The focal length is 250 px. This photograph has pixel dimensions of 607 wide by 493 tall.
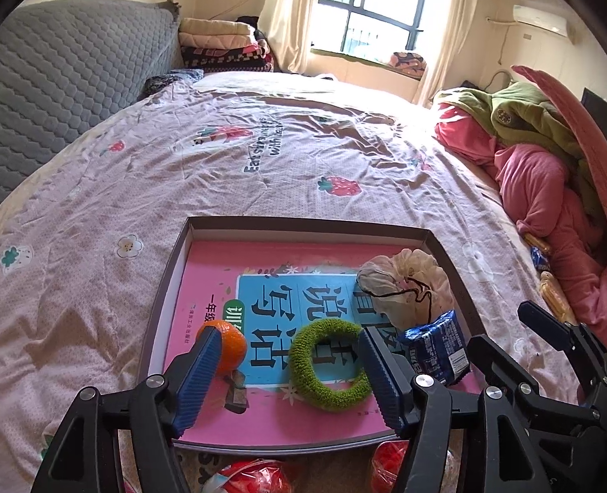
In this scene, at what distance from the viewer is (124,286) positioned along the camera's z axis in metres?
0.21

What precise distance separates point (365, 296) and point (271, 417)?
0.491 ft

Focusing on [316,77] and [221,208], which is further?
[316,77]

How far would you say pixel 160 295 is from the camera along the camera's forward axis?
0.19 meters

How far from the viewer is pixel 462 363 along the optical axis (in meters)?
0.17

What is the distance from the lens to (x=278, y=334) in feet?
0.68

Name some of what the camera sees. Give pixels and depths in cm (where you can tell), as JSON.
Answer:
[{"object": "fuzzy green ring", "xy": [321, 377]}, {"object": "tied cloth pouch", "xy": [403, 279], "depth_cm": 22.9}, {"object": "blue snack packet", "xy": [440, 348], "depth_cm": 17.7}, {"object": "shallow brown tray", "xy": [166, 311], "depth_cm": 19.3}]

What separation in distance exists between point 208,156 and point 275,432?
1.370 ft

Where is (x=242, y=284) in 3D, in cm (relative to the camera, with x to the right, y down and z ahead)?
(-6.0, 3.8, 24.1)

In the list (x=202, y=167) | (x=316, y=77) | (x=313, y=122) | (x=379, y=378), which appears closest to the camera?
(x=379, y=378)

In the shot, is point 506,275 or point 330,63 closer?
point 506,275

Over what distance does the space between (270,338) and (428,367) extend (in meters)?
0.14

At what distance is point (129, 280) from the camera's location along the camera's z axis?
217 mm

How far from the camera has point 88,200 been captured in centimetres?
28.3

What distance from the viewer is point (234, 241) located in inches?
11.09

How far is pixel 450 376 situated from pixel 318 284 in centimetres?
15.7

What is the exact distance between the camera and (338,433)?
0.15 meters

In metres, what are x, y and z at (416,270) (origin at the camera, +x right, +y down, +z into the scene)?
(0.108, 0.021, 0.223)
